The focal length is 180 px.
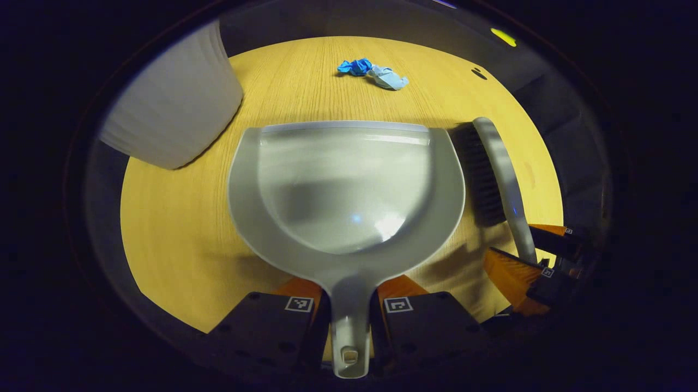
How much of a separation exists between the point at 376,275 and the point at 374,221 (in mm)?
61

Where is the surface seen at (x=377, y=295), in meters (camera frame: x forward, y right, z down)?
(0.086, 0.017, 0.063)

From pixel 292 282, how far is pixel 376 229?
8.9 cm

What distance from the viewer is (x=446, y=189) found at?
143 mm

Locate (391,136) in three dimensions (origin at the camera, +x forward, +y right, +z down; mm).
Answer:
(160, 43, -72)

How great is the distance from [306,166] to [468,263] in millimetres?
216

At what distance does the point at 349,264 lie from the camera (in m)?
0.124

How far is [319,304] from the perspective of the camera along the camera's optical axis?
0.078m

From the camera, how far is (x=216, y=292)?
0.136m

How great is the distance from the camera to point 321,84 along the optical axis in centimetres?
18.7

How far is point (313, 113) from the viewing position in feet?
0.584

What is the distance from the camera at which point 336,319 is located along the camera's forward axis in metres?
0.090

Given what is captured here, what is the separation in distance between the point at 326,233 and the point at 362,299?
0.246ft

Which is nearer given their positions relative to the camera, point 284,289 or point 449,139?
point 284,289

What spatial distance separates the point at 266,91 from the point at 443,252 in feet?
1.057

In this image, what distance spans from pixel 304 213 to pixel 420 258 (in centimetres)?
10.9

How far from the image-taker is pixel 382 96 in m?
0.188

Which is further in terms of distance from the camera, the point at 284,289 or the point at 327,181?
the point at 327,181

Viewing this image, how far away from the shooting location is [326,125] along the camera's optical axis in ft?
0.507

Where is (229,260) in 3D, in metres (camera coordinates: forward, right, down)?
(0.146, -0.129, 0.075)

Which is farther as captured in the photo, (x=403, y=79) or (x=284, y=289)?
(x=403, y=79)
